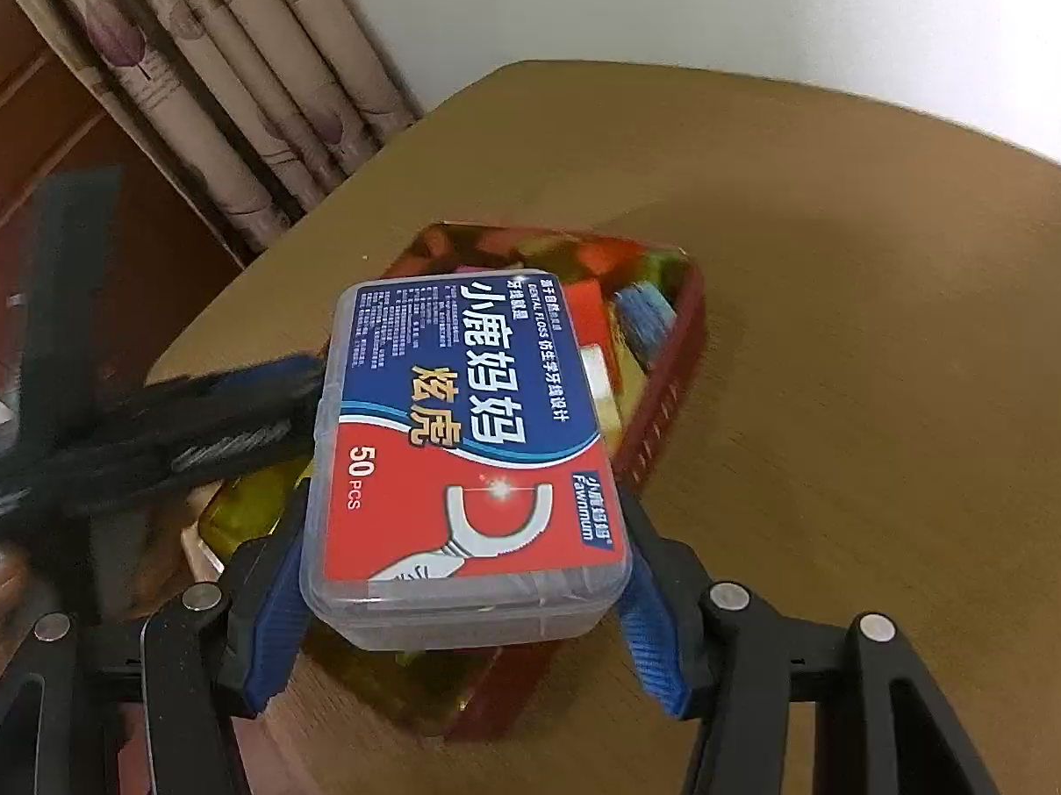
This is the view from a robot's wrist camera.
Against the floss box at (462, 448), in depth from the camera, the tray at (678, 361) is farther.
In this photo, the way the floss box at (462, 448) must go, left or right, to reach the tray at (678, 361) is right.
